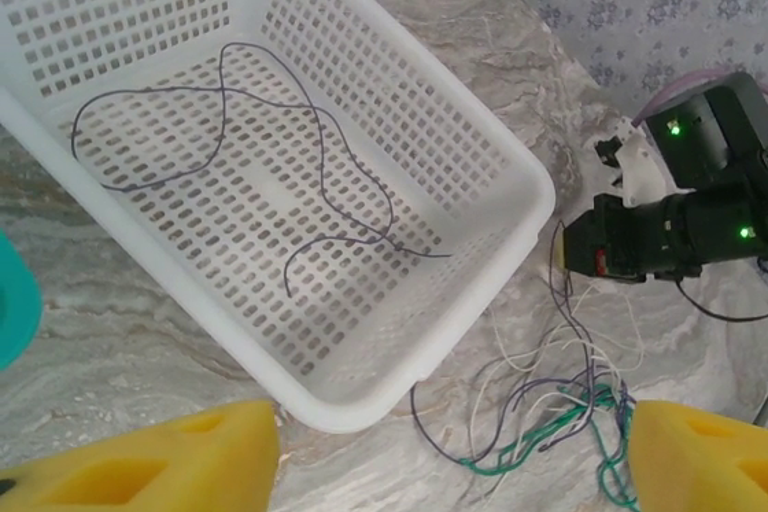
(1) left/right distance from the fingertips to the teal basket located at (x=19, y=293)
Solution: Probably 19.4 centimeters left.
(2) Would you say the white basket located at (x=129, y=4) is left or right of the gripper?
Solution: That's left.
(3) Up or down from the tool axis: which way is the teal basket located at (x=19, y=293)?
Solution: Move the gripper down.
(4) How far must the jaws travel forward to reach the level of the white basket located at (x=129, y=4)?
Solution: Around 34.7 centimeters to go.
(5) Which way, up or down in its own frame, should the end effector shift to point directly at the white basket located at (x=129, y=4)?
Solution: Move up.
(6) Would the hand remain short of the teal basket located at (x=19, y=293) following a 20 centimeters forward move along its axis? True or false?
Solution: False
